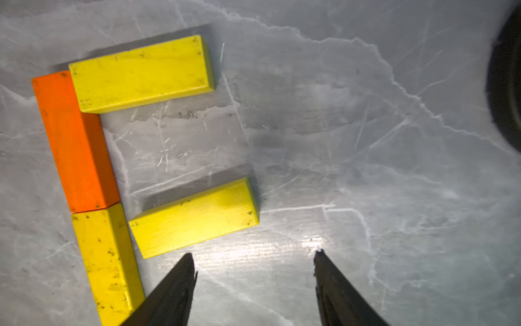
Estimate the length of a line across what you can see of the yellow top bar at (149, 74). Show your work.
True size ≈ 9.1 cm
Edges: (75, 91), (209, 62)
Size in pixels = √((209 − 75)² + (91 − 62)²) = 137 px
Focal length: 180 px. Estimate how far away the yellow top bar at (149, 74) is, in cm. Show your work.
Depth = focal length × true size / size in pixels = 180 × 9.1 / 137 = 12.0 cm
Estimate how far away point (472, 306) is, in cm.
14.0
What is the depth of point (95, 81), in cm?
11.9
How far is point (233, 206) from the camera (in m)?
0.125
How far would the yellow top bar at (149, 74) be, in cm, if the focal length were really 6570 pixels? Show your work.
Depth = focal length × true size / size in pixels = 6570 × 9.1 / 137 = 436.4 cm
